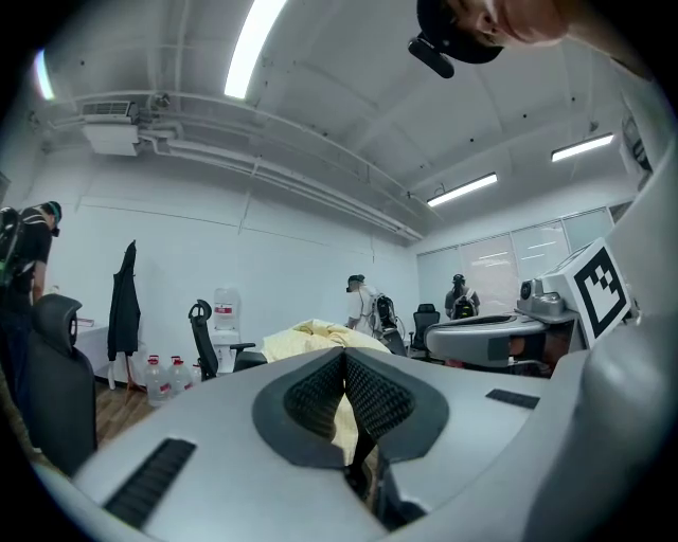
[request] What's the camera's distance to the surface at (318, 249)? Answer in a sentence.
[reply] The surface at (318, 249) lies at roughly 240.6 centimetres from the camera.
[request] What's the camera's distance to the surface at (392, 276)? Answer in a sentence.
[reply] The surface at (392, 276) lies at roughly 338.8 centimetres from the camera.
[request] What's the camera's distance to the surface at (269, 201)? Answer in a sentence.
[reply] The surface at (269, 201) lies at roughly 204.6 centimetres from the camera.
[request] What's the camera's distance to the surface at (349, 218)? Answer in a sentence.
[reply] The surface at (349, 218) lies at roughly 292.2 centimetres from the camera.
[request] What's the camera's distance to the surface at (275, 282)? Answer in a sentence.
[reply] The surface at (275, 282) lies at roughly 194.0 centimetres from the camera.
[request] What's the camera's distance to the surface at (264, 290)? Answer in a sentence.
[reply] The surface at (264, 290) lies at roughly 183.5 centimetres from the camera.
